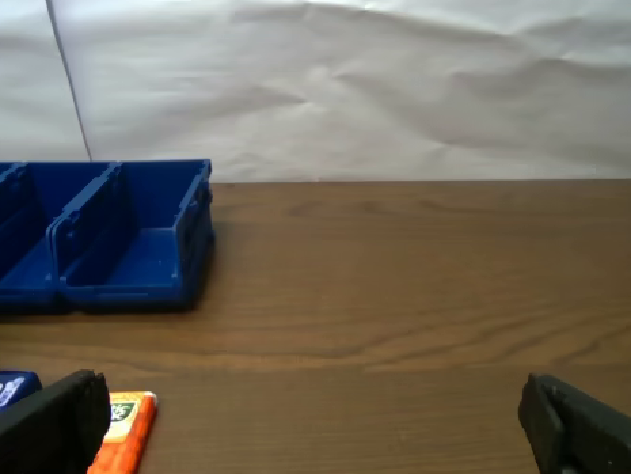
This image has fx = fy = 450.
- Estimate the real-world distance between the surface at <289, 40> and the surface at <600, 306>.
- Roughly 41.7 centimeters.
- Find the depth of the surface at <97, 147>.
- Roughly 56.9 centimeters.
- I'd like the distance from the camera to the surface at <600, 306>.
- Roughly 38.1 centimeters.
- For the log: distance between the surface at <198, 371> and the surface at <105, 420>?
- Roughly 23.6 centimeters.
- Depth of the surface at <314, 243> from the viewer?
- Roughly 47.4 centimeters.
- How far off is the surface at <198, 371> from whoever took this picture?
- Roughly 32.3 centimeters.
